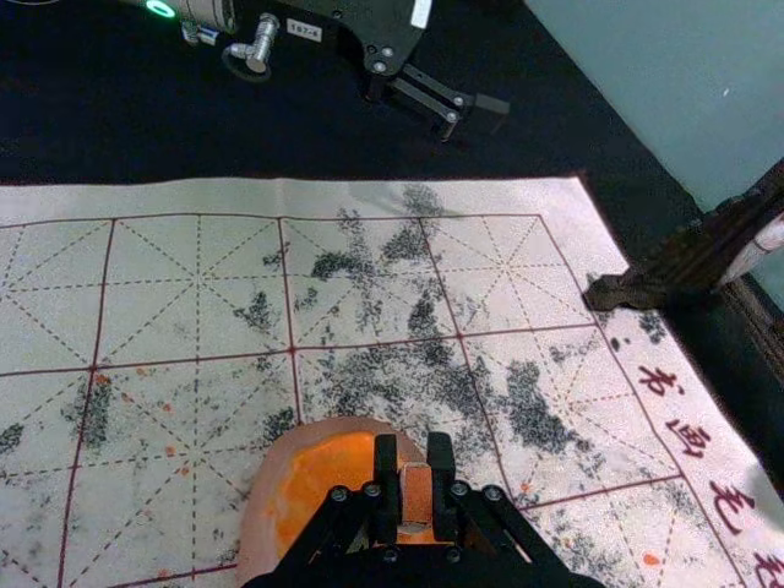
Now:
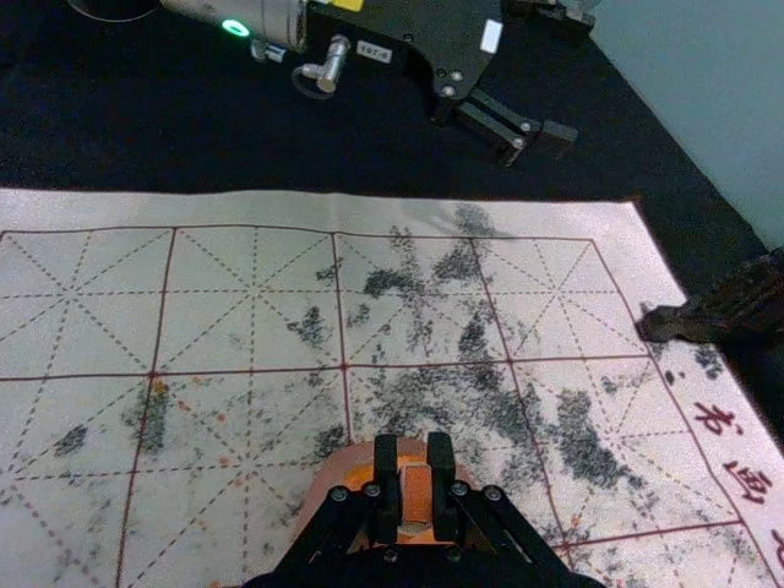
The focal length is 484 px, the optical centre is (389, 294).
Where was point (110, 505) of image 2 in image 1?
[50, 502]
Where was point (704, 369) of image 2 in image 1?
[648, 334]
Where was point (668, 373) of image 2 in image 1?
[613, 339]
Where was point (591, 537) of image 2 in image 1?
[540, 500]
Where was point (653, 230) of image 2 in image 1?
[599, 204]
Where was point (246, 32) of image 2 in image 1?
[172, 13]
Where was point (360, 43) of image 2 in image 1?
[290, 21]
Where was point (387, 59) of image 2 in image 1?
[318, 37]
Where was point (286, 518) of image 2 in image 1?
[235, 503]
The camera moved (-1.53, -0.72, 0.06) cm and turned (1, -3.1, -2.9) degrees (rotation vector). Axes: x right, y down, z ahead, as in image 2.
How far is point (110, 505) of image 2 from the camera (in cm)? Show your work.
Same point in image 1: (50, 502)
Lens distortion: small
Corrected for the turn = (50, 502) rotated by (-1, 3.1, 2.9) degrees = (76, 488)
Parallax in x = 76 - 110 = -34 px
Pixels from centre = 76 - 389 = -313 px
Depth = (focal length * move right - pixels from centre * move ahead) / parallax = (484 * (-1.53) - (-313) * 0.06) / (-34) = (-740.52 - (-18.78)) / (-34) = -721.74 / (-34) = 21.2 cm
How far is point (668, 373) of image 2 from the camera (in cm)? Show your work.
Same point in image 1: (613, 339)
Lens distortion: small
Corrected for the turn = (613, 339) rotated by (-1, 3.1, 2.9) degrees = (643, 361)
Parallax in x = 643 - 668 = -25 px
Pixels from centre = 643 - 389 = 254 px
Depth = (focal length * move right - pixels from centre * move ahead) / parallax = (484 * (-1.53) - 254 * 0.06) / (-25) = (-740.52 - 15.24) / (-25) = -755.76 / (-25) = 30.2 cm
